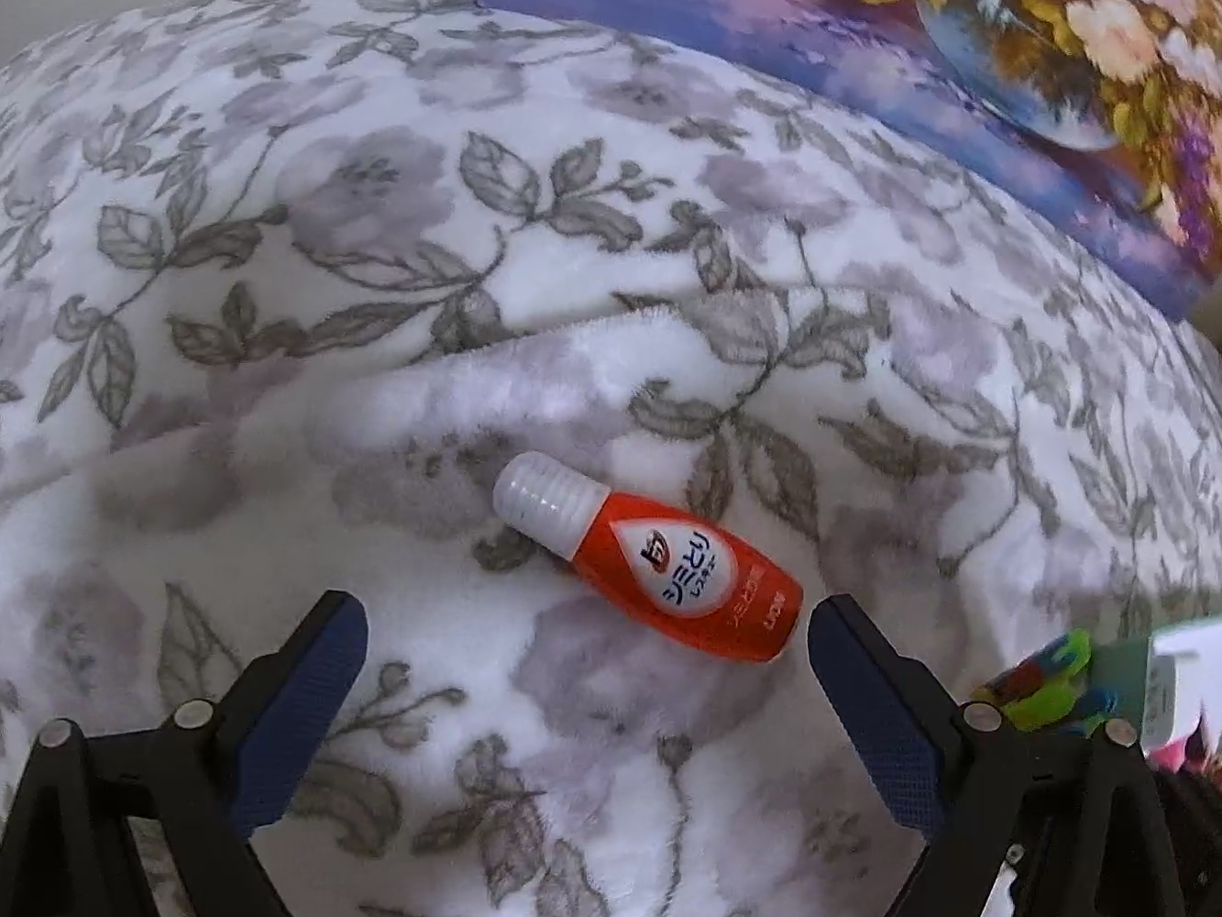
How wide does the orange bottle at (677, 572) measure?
2.5 cm.
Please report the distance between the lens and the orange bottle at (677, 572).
11.6 cm.
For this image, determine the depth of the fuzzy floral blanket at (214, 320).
14.2 cm.
